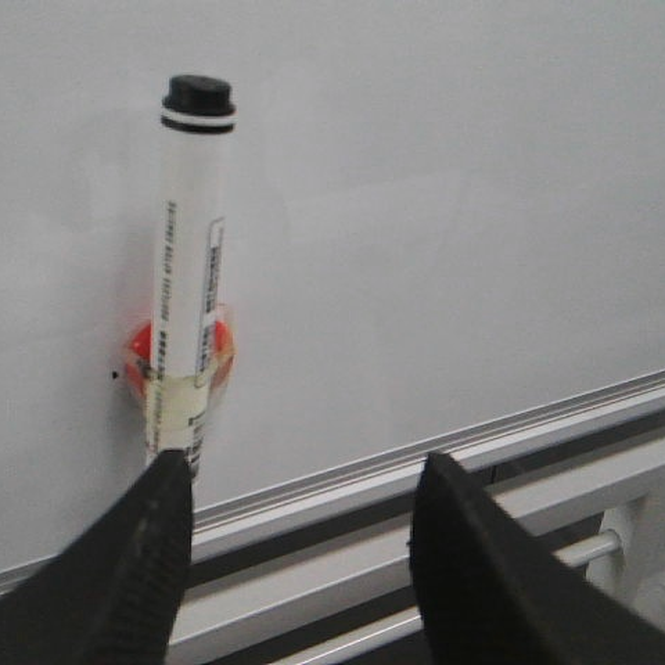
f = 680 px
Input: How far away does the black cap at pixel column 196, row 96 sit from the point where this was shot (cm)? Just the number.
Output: 14.1
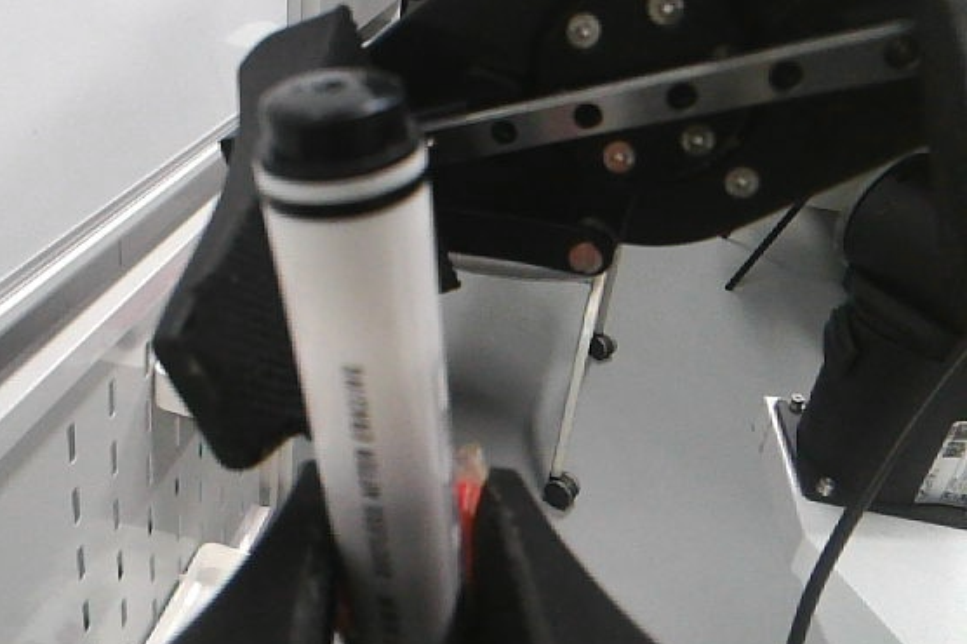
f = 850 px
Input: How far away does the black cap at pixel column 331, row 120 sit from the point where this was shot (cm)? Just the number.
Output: 7.5
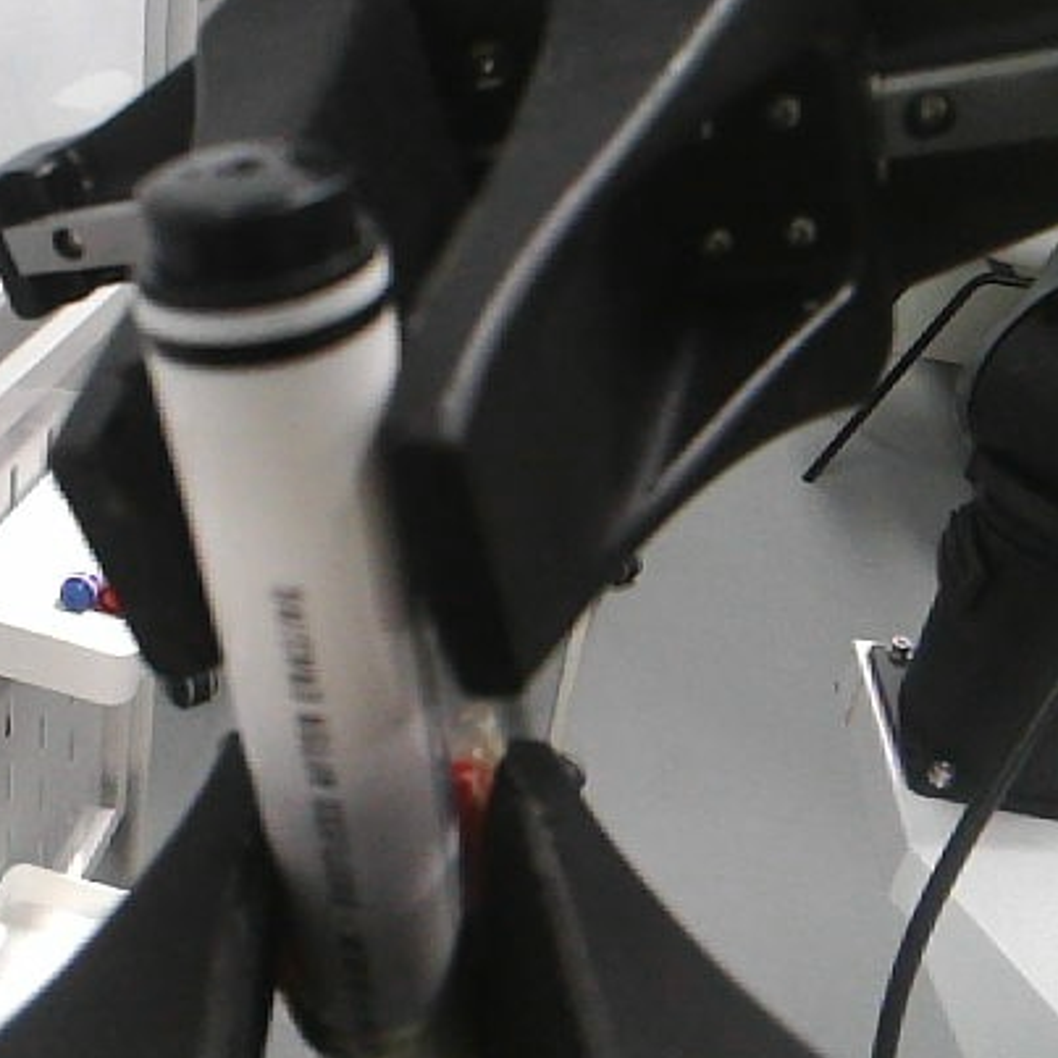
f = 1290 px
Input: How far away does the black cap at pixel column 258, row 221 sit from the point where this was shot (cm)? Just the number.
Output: 7.4
